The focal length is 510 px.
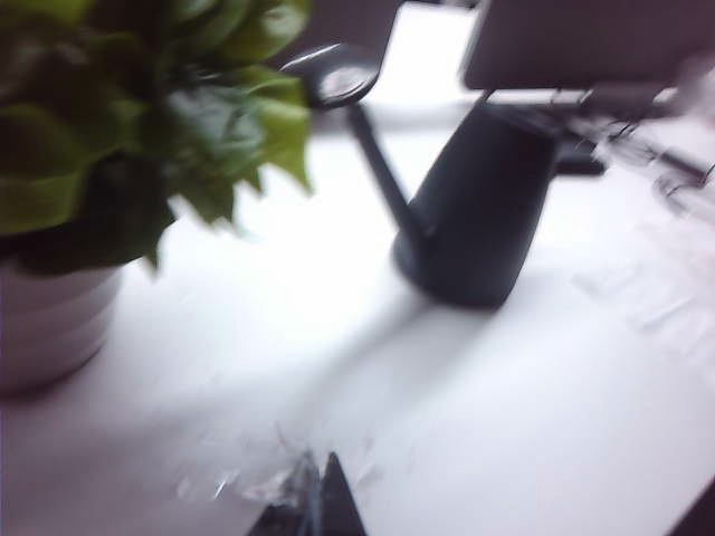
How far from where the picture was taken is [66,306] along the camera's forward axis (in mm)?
284

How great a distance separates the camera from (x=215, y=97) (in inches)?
8.30

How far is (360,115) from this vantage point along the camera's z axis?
316mm

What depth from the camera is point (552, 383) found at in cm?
44.4

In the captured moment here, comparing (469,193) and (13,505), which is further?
(469,193)

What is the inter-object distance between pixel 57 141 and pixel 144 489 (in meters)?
0.216

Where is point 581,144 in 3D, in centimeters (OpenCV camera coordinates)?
(39.1, -22.8, 92.9)

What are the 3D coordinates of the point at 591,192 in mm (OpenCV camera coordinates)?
(361, -124, 819)

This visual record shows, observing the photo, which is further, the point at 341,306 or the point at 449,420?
the point at 341,306

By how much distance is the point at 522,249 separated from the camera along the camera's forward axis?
1.554 ft

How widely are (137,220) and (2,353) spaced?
0.150 meters

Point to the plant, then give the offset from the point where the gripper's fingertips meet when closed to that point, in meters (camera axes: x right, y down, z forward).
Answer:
(145, 122), offset (-0.074, -0.093, 0.097)

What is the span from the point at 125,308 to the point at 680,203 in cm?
88.9

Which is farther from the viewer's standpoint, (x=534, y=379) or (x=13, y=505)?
(x=534, y=379)

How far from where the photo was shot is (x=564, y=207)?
750 millimetres

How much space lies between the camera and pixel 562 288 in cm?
57.2

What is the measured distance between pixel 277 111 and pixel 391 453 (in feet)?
0.787

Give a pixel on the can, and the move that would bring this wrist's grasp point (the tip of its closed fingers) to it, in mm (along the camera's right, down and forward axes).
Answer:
(480, 213), offset (109, -87, 348)

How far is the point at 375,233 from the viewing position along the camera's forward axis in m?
0.566
